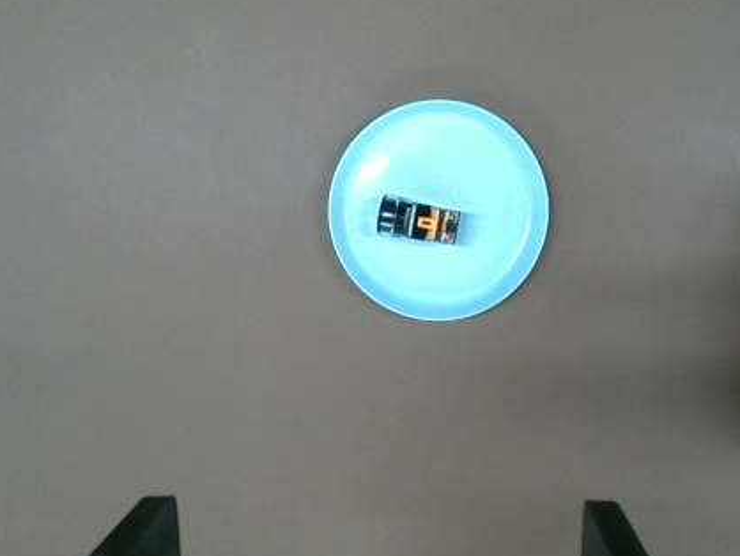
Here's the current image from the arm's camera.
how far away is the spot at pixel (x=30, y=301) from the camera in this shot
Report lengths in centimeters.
About 64.4 centimeters

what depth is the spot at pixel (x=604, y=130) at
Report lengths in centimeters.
About 57.2 centimeters

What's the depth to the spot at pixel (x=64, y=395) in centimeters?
About 65.1 centimeters

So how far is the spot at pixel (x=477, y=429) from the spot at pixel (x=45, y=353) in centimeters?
About 39.9 centimeters

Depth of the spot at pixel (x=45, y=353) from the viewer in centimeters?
About 64.8 centimeters

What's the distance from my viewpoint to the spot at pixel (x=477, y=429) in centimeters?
About 61.3 centimeters

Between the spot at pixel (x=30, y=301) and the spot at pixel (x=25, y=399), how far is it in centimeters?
About 9.1 centimeters

